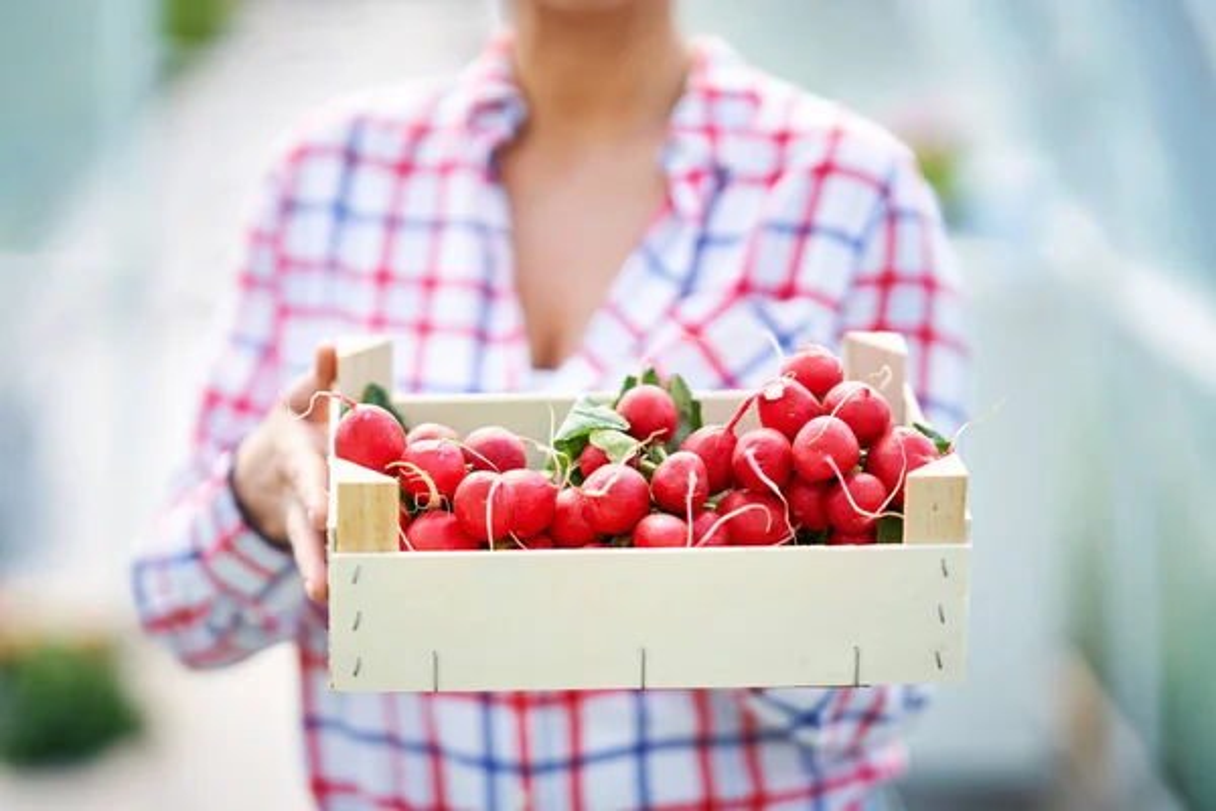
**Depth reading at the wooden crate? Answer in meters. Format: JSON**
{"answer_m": 1.27}

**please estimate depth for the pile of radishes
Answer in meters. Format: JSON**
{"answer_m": 1.32}

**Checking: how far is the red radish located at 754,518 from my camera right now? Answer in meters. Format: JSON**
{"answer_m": 1.29}

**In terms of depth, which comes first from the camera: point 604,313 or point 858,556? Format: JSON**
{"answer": "point 858,556"}

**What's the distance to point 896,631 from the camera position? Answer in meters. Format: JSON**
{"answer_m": 1.28}

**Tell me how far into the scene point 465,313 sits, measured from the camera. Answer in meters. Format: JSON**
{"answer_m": 1.65}

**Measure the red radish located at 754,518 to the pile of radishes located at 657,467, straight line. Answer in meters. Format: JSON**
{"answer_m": 0.06}

